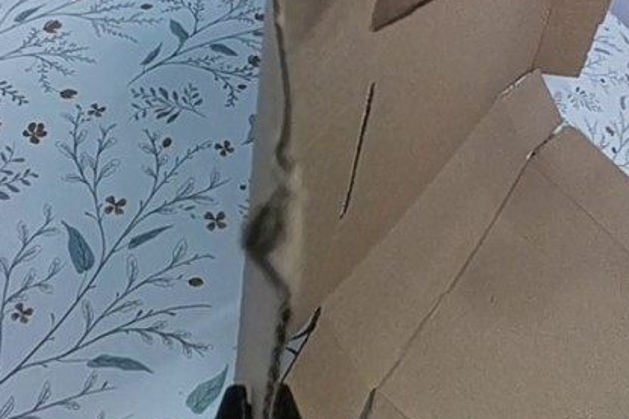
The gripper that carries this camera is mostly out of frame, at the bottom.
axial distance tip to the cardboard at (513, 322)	6.1in
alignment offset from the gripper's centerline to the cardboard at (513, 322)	6.5in right, 5.6in down
